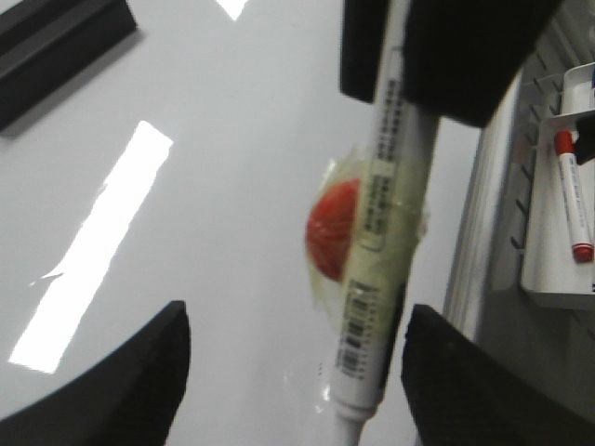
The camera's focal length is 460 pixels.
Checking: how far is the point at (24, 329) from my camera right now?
About 215 millimeters
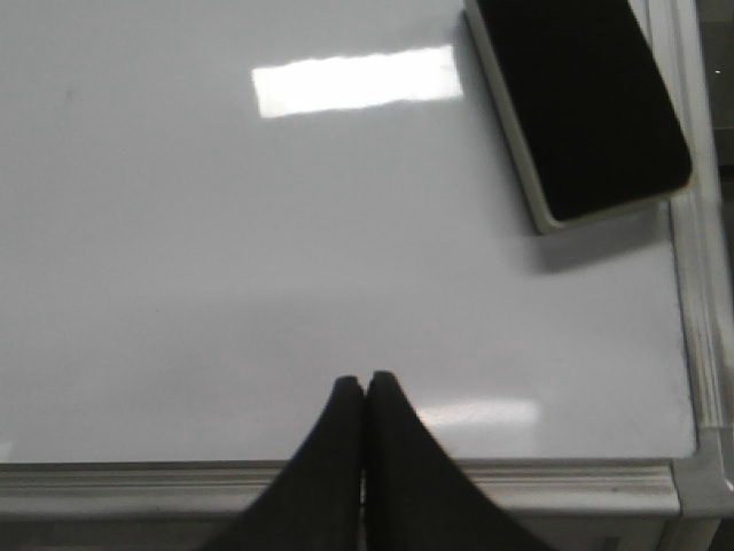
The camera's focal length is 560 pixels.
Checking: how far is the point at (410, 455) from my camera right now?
About 83 millimeters
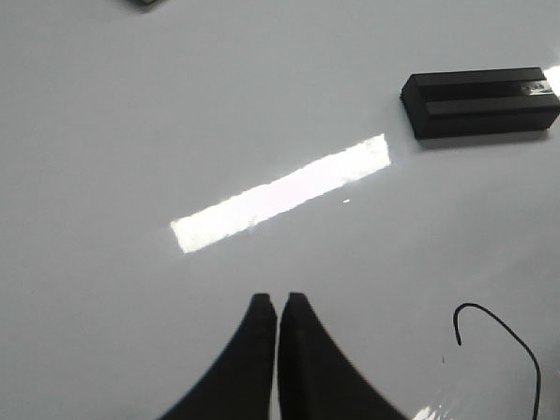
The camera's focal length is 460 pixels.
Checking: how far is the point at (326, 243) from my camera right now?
About 325 millimeters
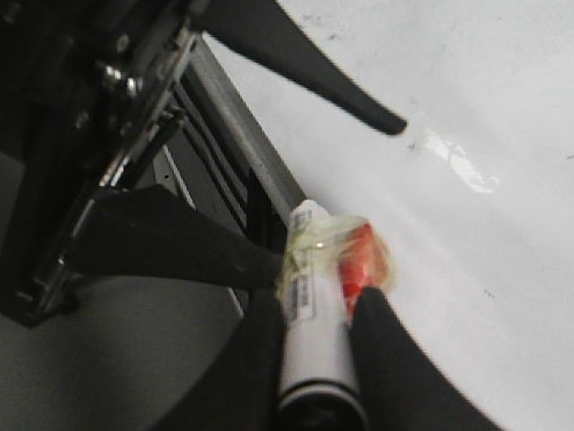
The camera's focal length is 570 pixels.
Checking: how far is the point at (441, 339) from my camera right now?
About 263 millimeters
